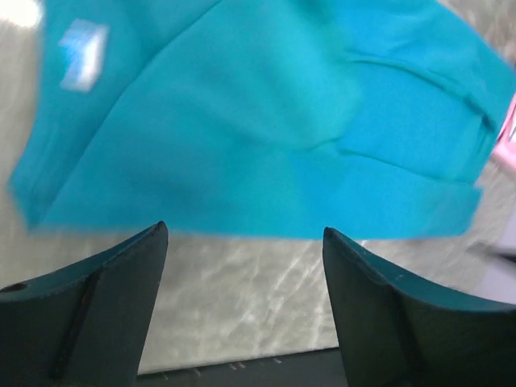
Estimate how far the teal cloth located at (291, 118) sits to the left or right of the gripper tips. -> right: 3.3 cm
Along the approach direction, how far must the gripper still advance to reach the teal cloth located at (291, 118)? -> approx. 13.2 cm
